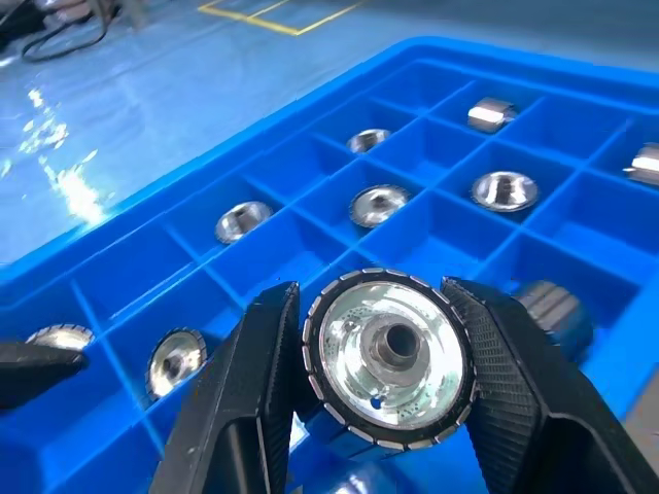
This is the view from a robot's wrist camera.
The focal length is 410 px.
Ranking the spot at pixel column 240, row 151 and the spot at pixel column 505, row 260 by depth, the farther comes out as the spot at pixel column 240, row 151.
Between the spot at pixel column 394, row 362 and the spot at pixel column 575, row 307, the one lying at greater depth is the spot at pixel column 575, row 307.
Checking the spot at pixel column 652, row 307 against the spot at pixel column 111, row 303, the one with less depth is the spot at pixel column 652, row 307.
